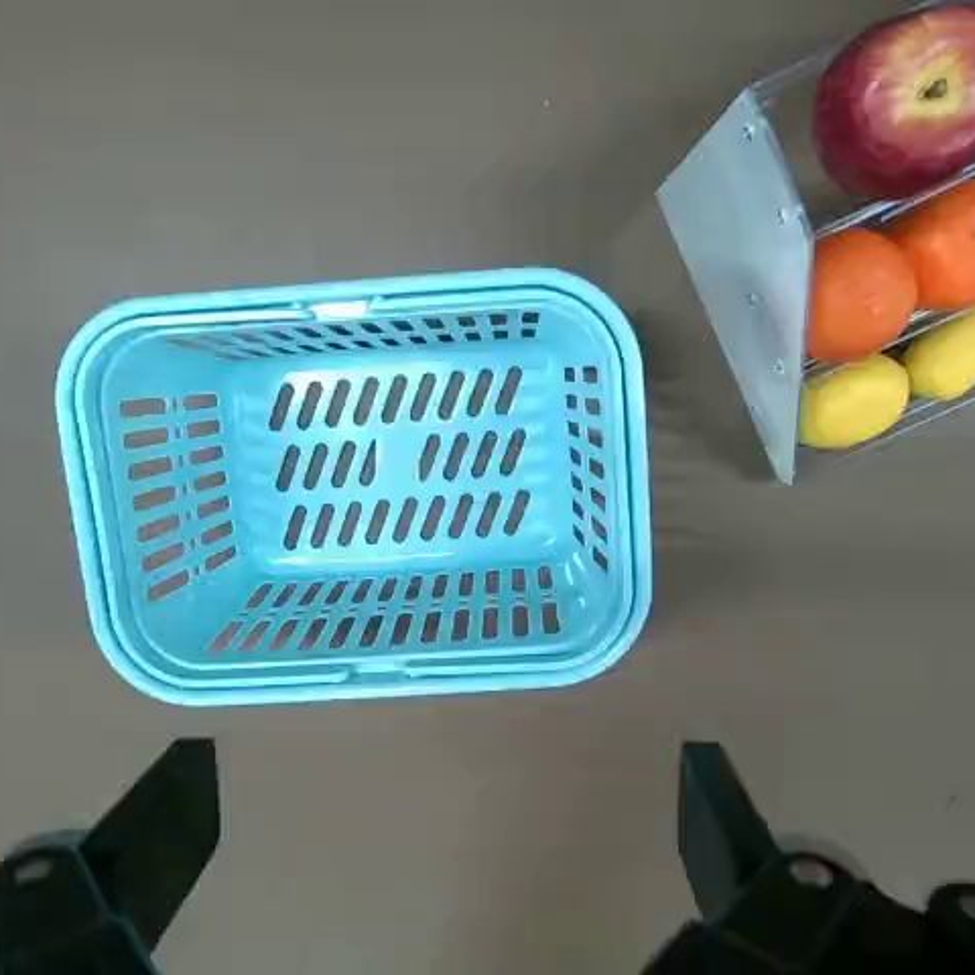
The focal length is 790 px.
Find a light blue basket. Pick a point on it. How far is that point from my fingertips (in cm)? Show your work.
Where the fingertips would meet: pixel (453, 754), depth ≈ 15.6 cm
Light blue basket: pixel (362, 488), depth ≈ 61.5 cm
Ahead = object depth - fingertip depth = 61.5 - 15.6 = 45.9 cm
Right of the fingertips ≈ -9.5 cm
Down from the fingertips ≈ -5.9 cm
Total distance = sqrt(ahead^2 + right^2 + down^2) = sqrt(45.9^2 + (-9.5)^2 + (-5.9)^2) = 47.2 cm
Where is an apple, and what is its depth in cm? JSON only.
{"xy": [913, 100], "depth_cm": 32.5}
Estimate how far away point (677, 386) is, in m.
0.60
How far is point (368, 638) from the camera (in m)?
0.50
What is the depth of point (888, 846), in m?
0.66
